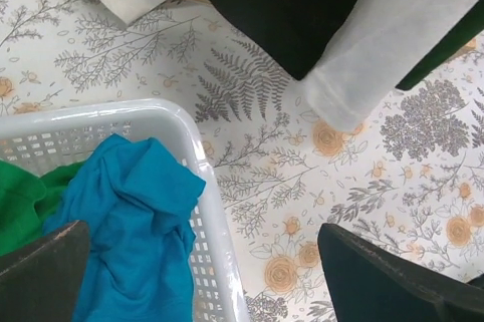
You're trying to reach the basket located at (225, 300). Move left or right? right
Relative to my gripper, is the blue t-shirt located at (134, 240) on the left or the right? left
In the direction the gripper is pointing, how far off is the basket located at (225, 300)? A rough figure will do. Spell it out. five centimetres
How far in the gripper's pointing direction does the blue t-shirt located at (134, 240) lie beyond the fingertips? A rough figure will do. Spell it out. eight centimetres
